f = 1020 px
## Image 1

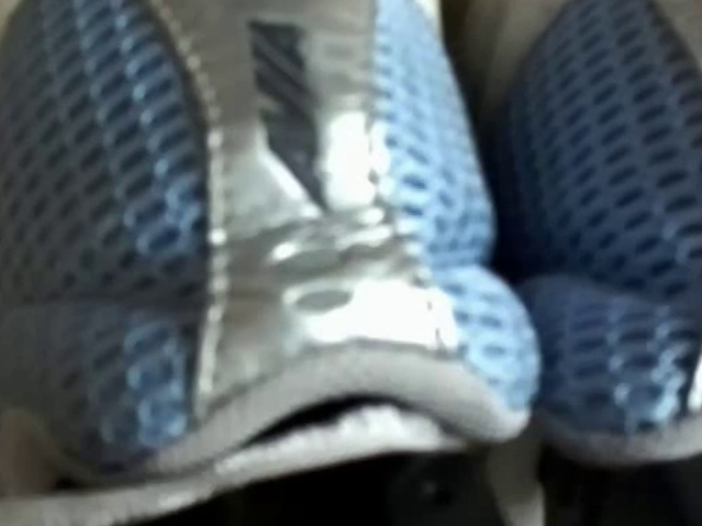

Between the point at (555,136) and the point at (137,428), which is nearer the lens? The point at (137,428).
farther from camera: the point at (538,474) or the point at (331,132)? The point at (538,474).
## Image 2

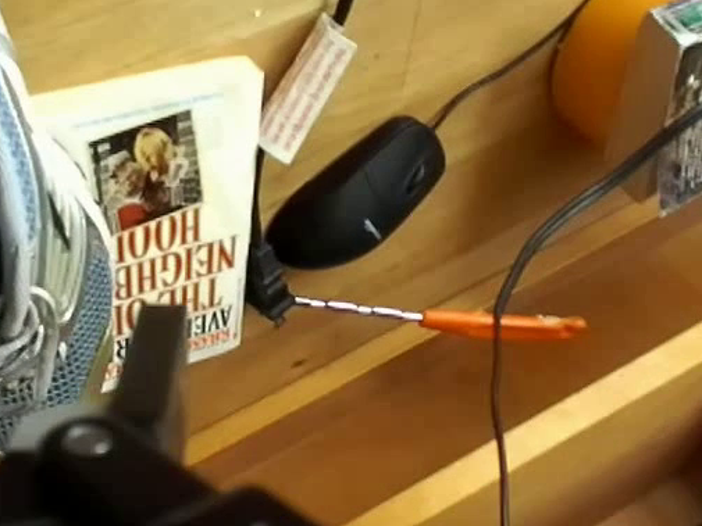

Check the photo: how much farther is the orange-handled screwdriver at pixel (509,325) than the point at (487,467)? 8.7 cm.
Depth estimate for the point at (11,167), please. 29.8 cm.
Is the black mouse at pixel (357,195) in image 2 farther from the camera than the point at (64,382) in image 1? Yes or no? Yes.
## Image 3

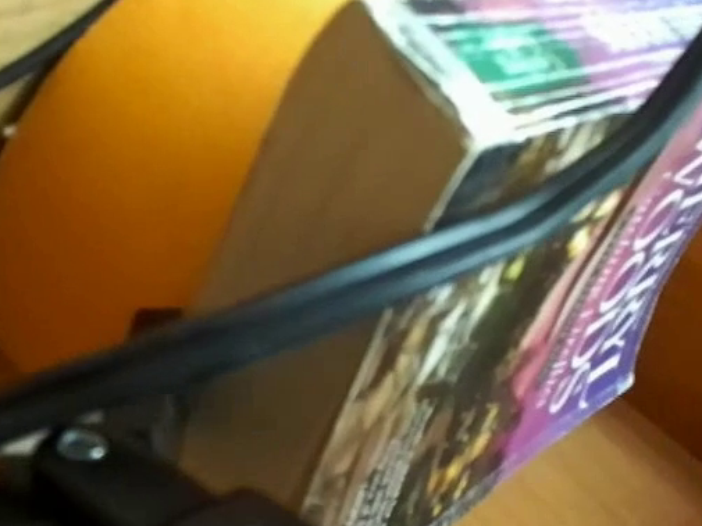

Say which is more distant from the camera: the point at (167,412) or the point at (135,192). The point at (135,192).
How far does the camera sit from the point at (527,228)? 12.8 cm.
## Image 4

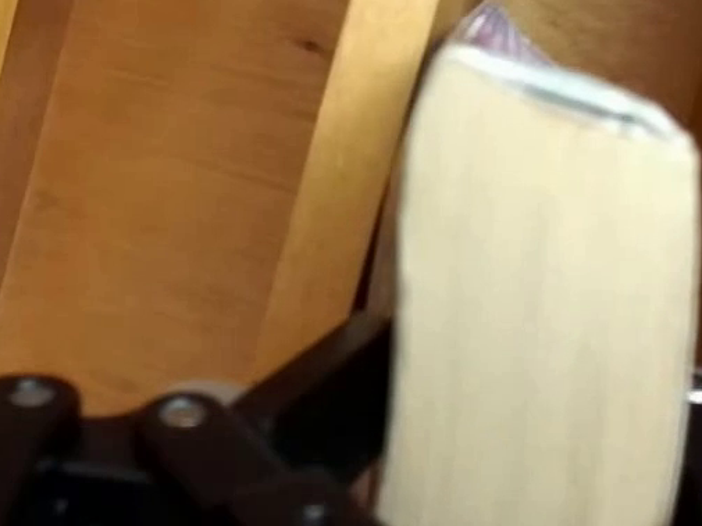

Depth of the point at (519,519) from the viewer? 9.6 cm.
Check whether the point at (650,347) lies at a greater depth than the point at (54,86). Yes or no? No.
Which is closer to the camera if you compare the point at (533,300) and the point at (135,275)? The point at (533,300).
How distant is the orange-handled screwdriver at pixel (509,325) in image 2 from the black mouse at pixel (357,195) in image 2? 13.2 cm.
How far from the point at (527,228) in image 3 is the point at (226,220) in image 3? 4.9 cm.
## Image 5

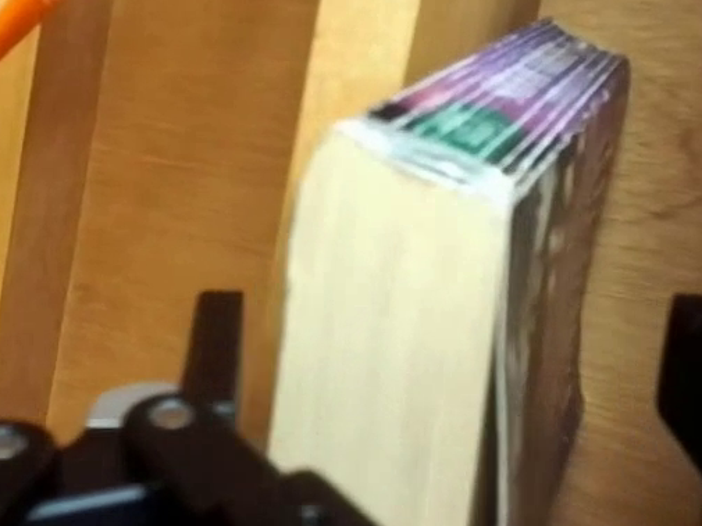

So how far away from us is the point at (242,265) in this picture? 33.3 cm.
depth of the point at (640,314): 30.4 cm.
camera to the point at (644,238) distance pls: 30.2 cm.
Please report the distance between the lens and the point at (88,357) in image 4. 36.2 cm.
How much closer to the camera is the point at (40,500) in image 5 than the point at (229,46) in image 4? 24.3 cm.
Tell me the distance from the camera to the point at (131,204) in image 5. 34.0 cm.
